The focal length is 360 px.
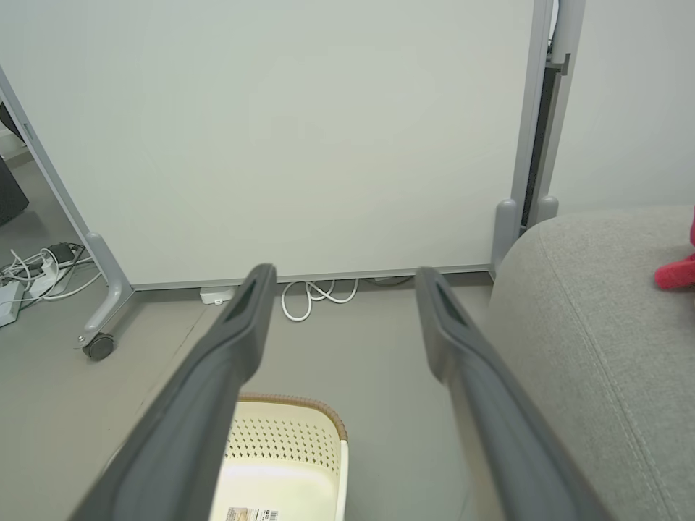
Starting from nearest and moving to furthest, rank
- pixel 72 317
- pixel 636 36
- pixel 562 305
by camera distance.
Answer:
pixel 562 305 → pixel 636 36 → pixel 72 317

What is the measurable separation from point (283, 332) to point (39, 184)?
2.077m

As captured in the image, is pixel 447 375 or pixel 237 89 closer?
pixel 447 375

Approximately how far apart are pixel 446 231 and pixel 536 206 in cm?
18.7

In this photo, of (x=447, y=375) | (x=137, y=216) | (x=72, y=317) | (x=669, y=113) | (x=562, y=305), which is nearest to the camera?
(x=447, y=375)

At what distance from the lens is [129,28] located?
58.2cm

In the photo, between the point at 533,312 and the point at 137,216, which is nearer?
the point at 533,312

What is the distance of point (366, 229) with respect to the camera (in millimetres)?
780

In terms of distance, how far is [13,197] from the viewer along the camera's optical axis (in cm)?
168.3

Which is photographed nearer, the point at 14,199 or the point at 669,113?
the point at 669,113

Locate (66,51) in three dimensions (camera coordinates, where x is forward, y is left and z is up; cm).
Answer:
(60.6, 50.5, 37.7)

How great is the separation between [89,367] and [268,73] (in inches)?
30.16

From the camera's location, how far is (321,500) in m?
0.514

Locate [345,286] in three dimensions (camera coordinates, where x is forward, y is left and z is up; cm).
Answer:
(93.4, 0.7, -7.0)

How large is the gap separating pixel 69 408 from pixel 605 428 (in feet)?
3.014

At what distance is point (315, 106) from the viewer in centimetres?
63.7

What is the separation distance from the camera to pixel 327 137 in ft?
2.194

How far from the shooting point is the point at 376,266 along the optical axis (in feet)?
2.750

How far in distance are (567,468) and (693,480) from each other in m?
0.238

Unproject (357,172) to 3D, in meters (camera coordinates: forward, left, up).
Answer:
(0.704, -0.019, 0.176)

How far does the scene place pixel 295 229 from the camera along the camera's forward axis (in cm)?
79.2

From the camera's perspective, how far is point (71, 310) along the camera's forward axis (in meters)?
1.006

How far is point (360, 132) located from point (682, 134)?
1.909 feet
